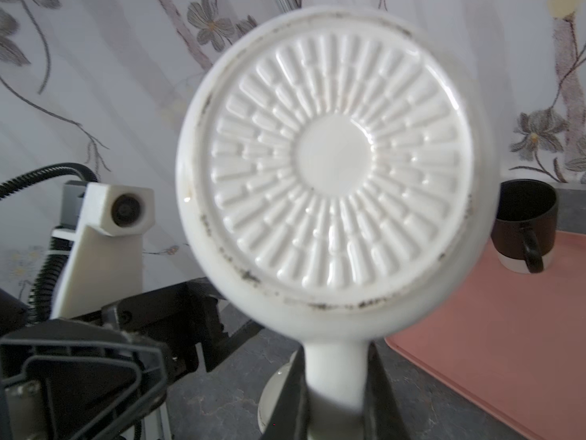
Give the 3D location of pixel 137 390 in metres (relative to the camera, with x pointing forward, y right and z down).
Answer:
(0.138, -0.068, 0.071)

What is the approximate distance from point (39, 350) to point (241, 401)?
399 mm

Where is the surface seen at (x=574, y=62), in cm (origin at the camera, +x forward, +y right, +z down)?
(33.5, 43.0, -22.5)

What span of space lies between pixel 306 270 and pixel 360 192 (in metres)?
0.02

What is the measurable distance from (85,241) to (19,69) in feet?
1.74

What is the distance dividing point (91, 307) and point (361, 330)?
0.640 feet

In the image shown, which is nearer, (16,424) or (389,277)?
(389,277)

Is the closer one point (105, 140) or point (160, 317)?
point (160, 317)

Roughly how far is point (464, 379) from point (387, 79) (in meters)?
0.36

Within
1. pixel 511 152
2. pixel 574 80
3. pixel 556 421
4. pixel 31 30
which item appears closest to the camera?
pixel 556 421

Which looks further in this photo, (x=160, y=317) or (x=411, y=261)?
(x=160, y=317)

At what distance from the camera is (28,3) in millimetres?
512

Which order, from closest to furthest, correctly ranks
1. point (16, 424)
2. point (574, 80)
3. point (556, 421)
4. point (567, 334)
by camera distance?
point (16, 424) → point (556, 421) → point (567, 334) → point (574, 80)

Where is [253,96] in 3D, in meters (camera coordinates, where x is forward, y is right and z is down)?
(0.077, -0.010, -0.033)

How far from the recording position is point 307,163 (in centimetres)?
7.4

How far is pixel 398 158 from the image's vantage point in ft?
0.23

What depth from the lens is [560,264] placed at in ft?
1.05

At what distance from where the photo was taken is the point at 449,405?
29.7 centimetres

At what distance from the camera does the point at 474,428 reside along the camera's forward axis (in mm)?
270

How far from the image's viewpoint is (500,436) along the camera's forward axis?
25.3 cm

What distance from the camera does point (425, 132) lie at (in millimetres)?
67

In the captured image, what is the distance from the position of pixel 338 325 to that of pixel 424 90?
0.06m

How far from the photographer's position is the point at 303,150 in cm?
7.5
